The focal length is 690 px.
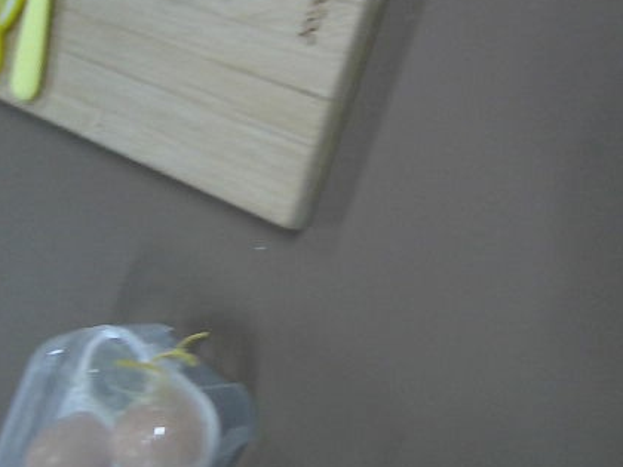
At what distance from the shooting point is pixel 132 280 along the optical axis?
0.409 m

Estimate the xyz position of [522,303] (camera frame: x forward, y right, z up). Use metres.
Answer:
(0.289, 0.091, -0.030)

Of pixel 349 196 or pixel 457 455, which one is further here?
pixel 349 196

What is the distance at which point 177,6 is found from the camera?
370mm

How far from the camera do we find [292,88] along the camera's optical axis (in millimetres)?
332

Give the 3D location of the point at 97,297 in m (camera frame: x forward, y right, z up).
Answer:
(0.424, -0.128, -0.038)

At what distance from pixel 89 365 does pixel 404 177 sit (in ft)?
0.659

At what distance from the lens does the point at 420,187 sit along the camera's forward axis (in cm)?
31.5

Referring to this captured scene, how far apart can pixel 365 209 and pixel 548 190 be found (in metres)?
0.087

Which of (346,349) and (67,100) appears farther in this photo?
(67,100)

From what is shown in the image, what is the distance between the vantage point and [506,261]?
293 millimetres

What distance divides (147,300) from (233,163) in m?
0.105

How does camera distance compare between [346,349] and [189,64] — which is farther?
[189,64]

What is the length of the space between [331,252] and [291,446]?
0.101 m

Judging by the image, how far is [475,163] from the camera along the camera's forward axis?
301 millimetres

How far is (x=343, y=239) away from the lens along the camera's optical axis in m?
0.335

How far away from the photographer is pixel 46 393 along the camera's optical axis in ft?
1.253

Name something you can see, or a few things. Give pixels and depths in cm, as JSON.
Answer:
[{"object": "box", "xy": [122, 454], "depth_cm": 33.0}]
